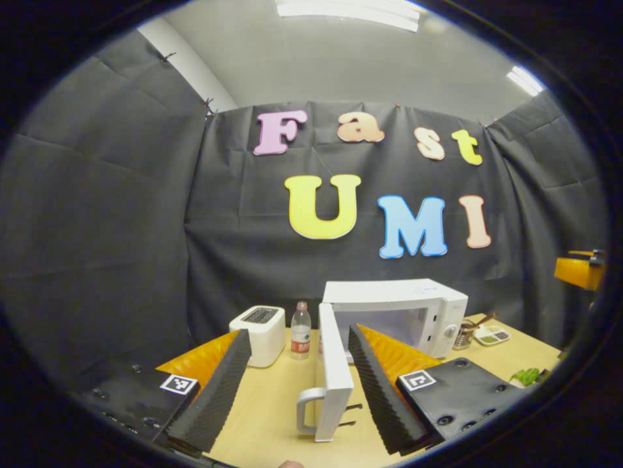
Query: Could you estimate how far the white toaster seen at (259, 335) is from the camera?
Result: approximately 50.9 cm
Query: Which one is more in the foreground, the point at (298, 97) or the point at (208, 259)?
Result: the point at (208, 259)
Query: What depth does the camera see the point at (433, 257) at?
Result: approximately 87.7 cm
